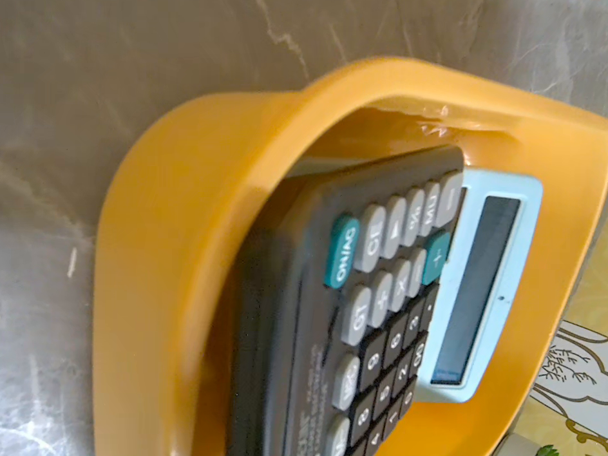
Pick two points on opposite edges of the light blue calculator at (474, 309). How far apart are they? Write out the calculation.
True size ≈ 11.6 cm
Opposite edges: (454, 401), (505, 173)
Size in the image = √((505 − 454)² + (401 − 173)²) = 234 px
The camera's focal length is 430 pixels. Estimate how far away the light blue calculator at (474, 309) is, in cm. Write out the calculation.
Depth = focal length × true size ÷ size in the image = 430 × 11.6 ÷ 234 = 21.3 cm
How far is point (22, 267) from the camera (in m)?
0.111
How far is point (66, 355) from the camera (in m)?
0.127
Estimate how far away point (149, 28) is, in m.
0.111
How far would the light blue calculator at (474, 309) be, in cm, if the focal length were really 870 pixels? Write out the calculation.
Depth = focal length × true size ÷ size in the image = 870 × 11.6 ÷ 234 = 43.1 cm
